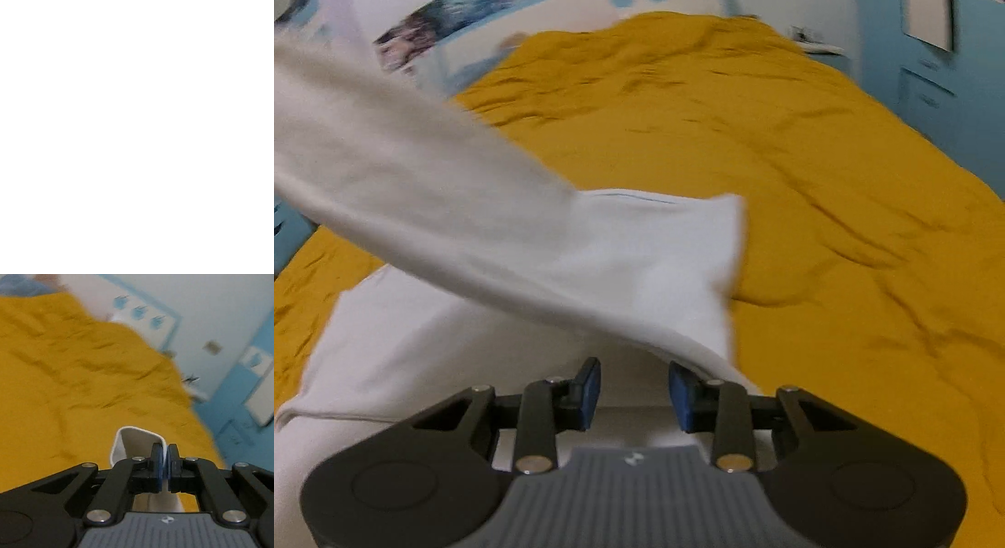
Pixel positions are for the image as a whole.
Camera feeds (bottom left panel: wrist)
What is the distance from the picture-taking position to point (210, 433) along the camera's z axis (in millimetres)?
2211

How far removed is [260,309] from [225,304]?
1.354 ft

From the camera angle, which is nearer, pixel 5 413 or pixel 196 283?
pixel 5 413

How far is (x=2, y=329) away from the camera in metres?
0.89

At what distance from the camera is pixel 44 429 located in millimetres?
605

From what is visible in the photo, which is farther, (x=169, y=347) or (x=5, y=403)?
(x=169, y=347)

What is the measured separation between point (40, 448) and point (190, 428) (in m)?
0.76

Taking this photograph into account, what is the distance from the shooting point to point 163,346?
189.3 centimetres

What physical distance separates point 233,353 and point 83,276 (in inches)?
61.86

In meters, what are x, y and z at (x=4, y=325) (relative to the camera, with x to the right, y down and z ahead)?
(-0.645, -0.386, 0.915)

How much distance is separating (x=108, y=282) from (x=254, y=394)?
1.54m

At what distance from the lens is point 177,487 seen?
10.7 centimetres

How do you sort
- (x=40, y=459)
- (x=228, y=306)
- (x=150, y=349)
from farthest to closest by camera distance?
(x=228, y=306) > (x=150, y=349) > (x=40, y=459)

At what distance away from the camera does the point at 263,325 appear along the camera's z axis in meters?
1.94

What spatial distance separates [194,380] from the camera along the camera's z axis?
1.98 metres

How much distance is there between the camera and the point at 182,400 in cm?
138.3

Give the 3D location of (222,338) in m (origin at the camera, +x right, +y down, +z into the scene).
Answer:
(0.793, -0.683, 2.004)
